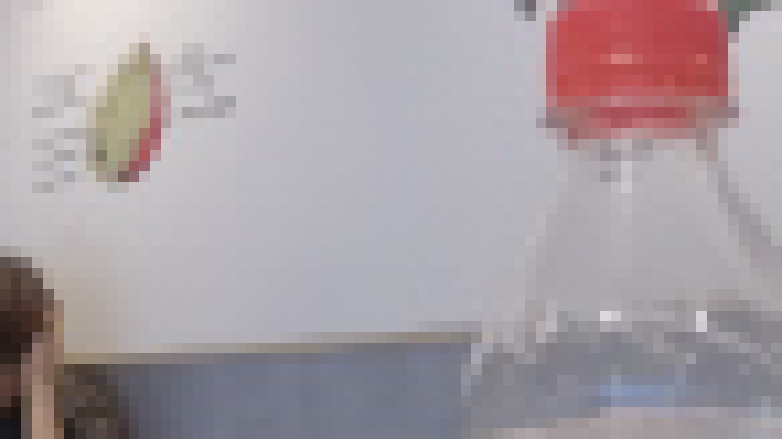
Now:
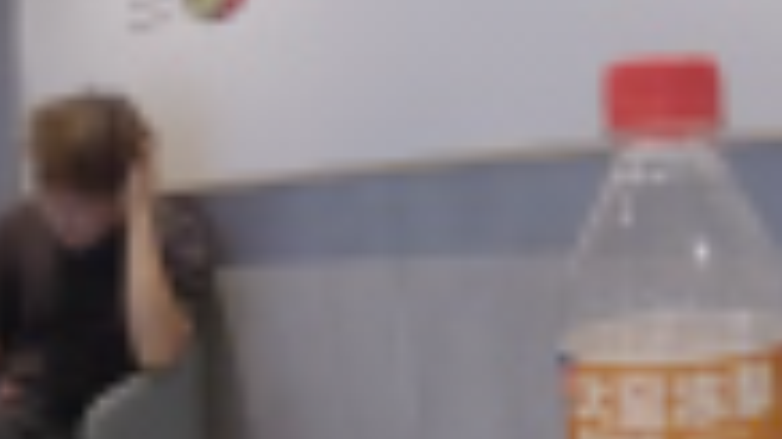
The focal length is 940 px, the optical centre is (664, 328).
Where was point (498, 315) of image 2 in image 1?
out of view
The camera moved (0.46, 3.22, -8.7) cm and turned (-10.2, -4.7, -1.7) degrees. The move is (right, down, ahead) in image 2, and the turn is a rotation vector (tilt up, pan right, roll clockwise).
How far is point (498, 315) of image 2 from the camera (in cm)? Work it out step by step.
In image 1: out of view, so can't triangulate
Depth ≈ 158.3 cm
